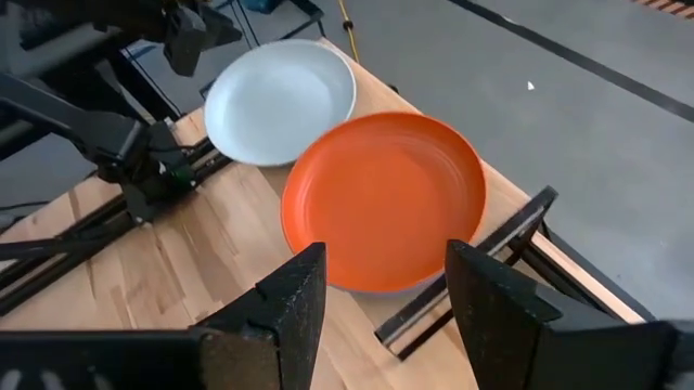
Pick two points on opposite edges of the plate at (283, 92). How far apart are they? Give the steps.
Physical span ≈ 19.5 cm
Edge pixels: (217, 147), (336, 54)
Apparent span = √((336 − 217)² + (147 − 54)²) = 151 px
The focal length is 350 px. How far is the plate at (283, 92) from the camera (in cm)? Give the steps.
Depth = focal length × physical span ÷ apparent span = 350 × 19.5 ÷ 151 = 45.2 cm
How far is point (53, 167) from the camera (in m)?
2.02
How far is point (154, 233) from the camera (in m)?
0.61
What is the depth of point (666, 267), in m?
1.20
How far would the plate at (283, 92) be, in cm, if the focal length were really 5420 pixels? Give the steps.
Depth = focal length × physical span ÷ apparent span = 5420 × 19.5 ÷ 151 = 699.9 cm
